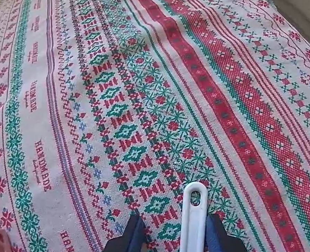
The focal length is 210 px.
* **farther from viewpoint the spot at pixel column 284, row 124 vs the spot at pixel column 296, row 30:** The spot at pixel column 296, row 30.
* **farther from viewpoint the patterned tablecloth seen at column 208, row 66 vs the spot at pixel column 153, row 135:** The patterned tablecloth seen at column 208, row 66.
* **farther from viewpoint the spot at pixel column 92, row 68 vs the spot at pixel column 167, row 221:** The spot at pixel column 92, row 68.
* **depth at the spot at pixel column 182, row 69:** 16.5 cm.
